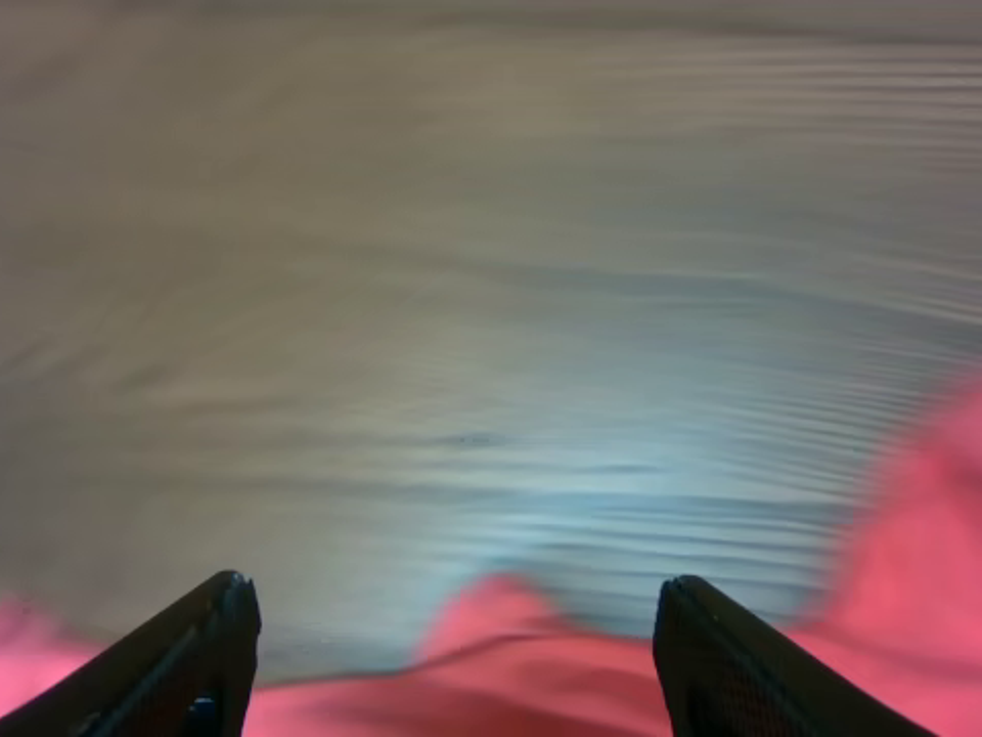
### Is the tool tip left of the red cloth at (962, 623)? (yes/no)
yes

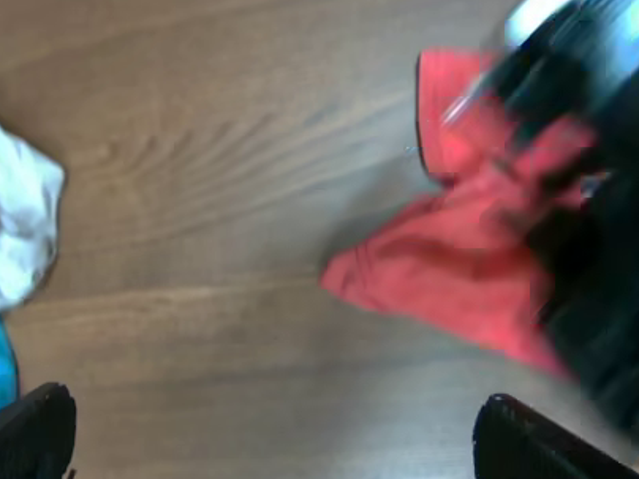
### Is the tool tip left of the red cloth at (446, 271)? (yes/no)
yes

